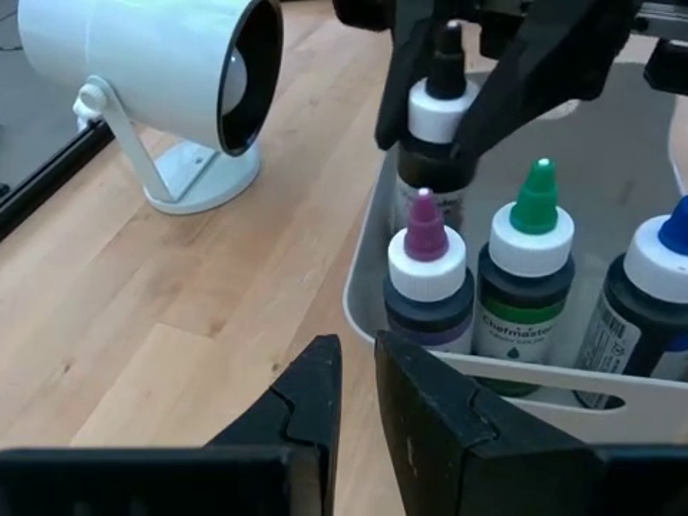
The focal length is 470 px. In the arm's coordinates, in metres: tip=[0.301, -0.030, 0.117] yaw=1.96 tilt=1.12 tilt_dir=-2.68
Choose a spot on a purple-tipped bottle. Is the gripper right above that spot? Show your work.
Purple-tipped bottle: pixel (429, 285)
Spot straight below the gripper: (378, 510)
Error right in the picture ≈ 0.026 m
Error up in the picture ≈ 0.042 m
Picture right, in the arm's axes = (cos(yaw), sin(yaw)) = (cos(1.96), sin(1.96)) = (-0.379, 0.925)
Picture up, in the arm's axes = (-sin(yaw), cos(yaw)) = (-0.925, -0.379)
Move = error right × picture right + error up × picture up = 0.026 × (-0.379, 0.925) + 0.042 × (-0.925, -0.379) = (-0.049, 0.008) m
Target = tip + move = (0.301, -0.030) + (-0.049, 0.008) = (0.252, -0.022) m
Length of the move = √((-0.049)² + 0.008²) = 0.050 m
Lined up (within 0.02 m)? 0.050 ≥ 0.02, so no
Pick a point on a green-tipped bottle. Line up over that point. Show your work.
Green-tipped bottle: pixel (525, 257)
Spot straight below the gripper: (378, 510)
Error right in the picture ≈ 0.058 m
Error up in the picture ≈ 0.047 m
Picture right, in the arm's axes = (cos(yaw), sin(yaw)) = (cos(1.96), sin(1.96)) = (-0.379, 0.925)
Picture up, in the arm's axes = (-sin(yaw), cos(yaw)) = (-0.925, -0.379)
Move = error right × picture right + error up × picture up = 0.058 × (-0.379, 0.925) + 0.047 × (-0.925, -0.379) = (-0.065, 0.036) m
Target = tip + move = (0.301, -0.030) + (-0.065, 0.036) = (0.236, 0.006) m
Length of the move = √((-0.065)² + 0.036²) = 0.074 m
Lined up already (within 0.02 m)? 0.074 ≥ 0.02, so no
